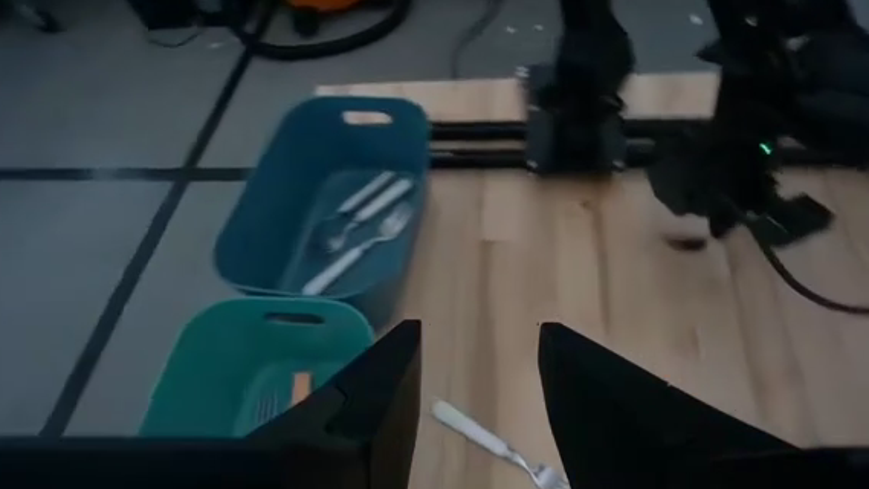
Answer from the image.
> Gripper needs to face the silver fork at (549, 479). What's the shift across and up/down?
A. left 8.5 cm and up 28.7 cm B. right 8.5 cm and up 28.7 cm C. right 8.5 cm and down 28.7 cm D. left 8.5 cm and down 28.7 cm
C
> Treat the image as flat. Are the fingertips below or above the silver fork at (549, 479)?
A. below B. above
B
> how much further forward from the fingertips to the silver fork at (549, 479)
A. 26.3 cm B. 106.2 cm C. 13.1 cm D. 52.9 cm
A
